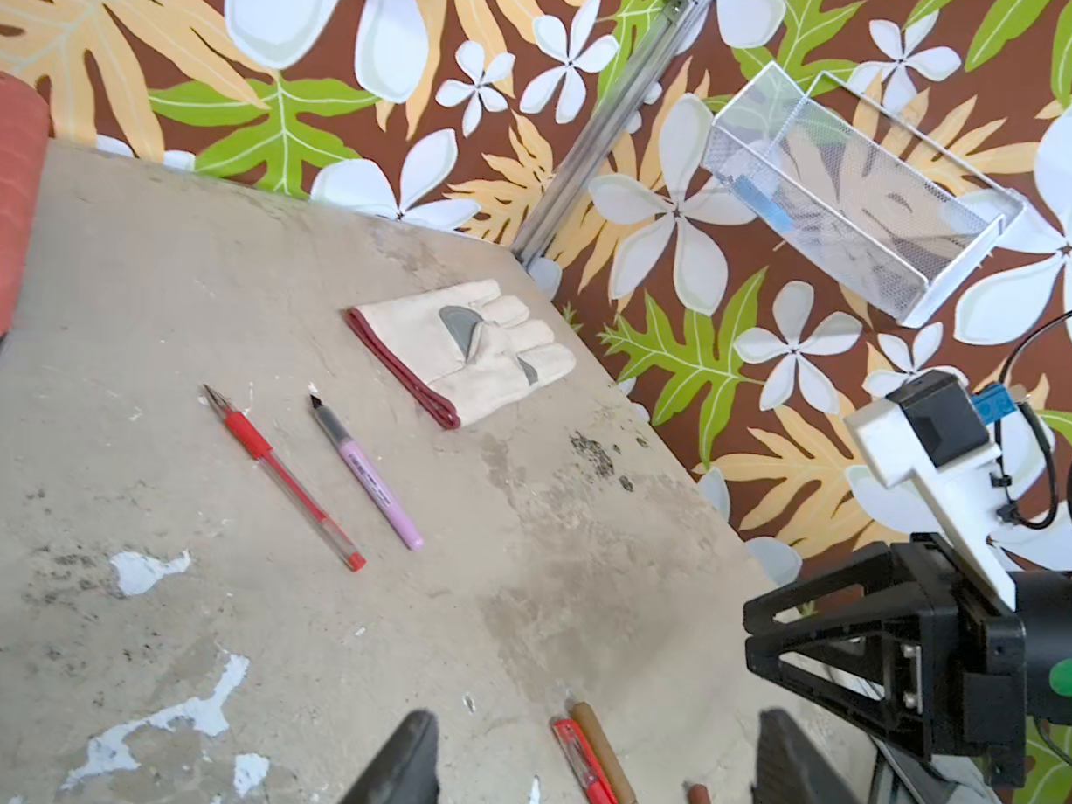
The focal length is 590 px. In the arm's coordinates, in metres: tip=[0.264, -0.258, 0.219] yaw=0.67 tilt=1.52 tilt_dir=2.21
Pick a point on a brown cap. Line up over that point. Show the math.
Brown cap: pixel (697, 793)
Going straight down, the gripper lands: below the picture
Gap right in the picture: about 0.232 m
Gap up in the picture: about 0.156 m
Picture right, in the arm's axes = (cos(yaw), sin(yaw)) = (cos(0.67), sin(0.67)) = (0.784, 0.621)
Picture up, in the arm's axes = (-sin(yaw), cos(yaw)) = (-0.621, 0.784)
Move = gap right * picture right + gap up * picture up = 0.232 * (0.784, 0.621) + 0.156 * (-0.621, 0.784) = (0.085, 0.266) m
Target = tip + move = (0.264, -0.258) + (0.085, 0.266) = (0.349, 0.008) m
Distance to move = sqrt(0.085^2 + 0.266^2) = 0.279 m
Lined up already (within 0.02 m)? 0.279 >= 0.02, so no
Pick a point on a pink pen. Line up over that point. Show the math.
Pink pen: pixel (335, 432)
Going straight down, the gripper lands: below the picture
Gap right in the picture: about -0.066 m
Gap up in the picture: about 0.272 m
Picture right, in the arm's axes = (cos(yaw), sin(yaw)) = (cos(0.67), sin(0.67)) = (0.784, 0.621)
Picture up, in the arm's axes = (-sin(yaw), cos(yaw)) = (-0.621, 0.784)
Move = gap right * picture right + gap up * picture up = -0.066 * (0.784, 0.621) + 0.272 * (-0.621, 0.784) = (-0.221, 0.172) m
Target = tip + move = (0.264, -0.258) + (-0.221, 0.172) = (0.043, -0.086) m
Distance to move = sqrt((-0.221)^2 + 0.172^2) = 0.280 m
Lined up already (within 0.02 m)? 0.280 >= 0.02, so no
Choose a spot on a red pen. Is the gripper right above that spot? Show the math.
Red pen: pixel (231, 413)
Going straight down, the gripper lands: below the picture
Gap right in the picture: about -0.118 m
Gap up in the picture: about 0.240 m
Picture right, in the arm's axes = (cos(yaw), sin(yaw)) = (cos(0.67), sin(0.67)) = (0.784, 0.621)
Picture up, in the arm's axes = (-sin(yaw), cos(yaw)) = (-0.621, 0.784)
Move = gap right * picture right + gap up * picture up = -0.118 * (0.784, 0.621) + 0.240 * (-0.621, 0.784) = (-0.242, 0.115) m
Target = tip + move = (0.264, -0.258) + (-0.242, 0.115) = (0.022, -0.143) m
Distance to move = sqrt((-0.242)^2 + 0.115^2) = 0.268 m
Lined up (within 0.02 m)? 0.268 >= 0.02, so no
